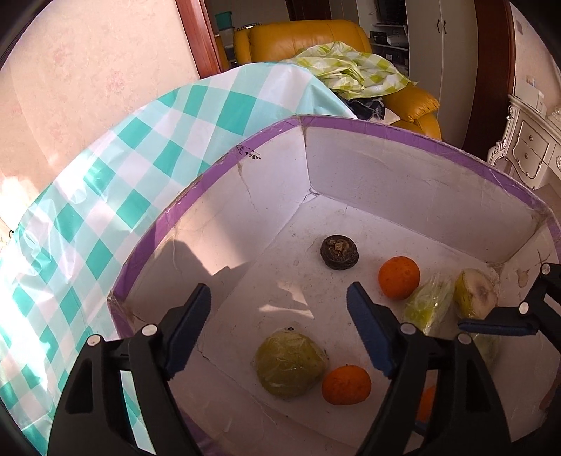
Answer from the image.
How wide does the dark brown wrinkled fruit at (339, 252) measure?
About 3.6 cm across.
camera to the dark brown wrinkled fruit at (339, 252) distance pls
It's 20.4 cm away.
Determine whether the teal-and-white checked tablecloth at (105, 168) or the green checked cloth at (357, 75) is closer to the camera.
I'd say the teal-and-white checked tablecloth.
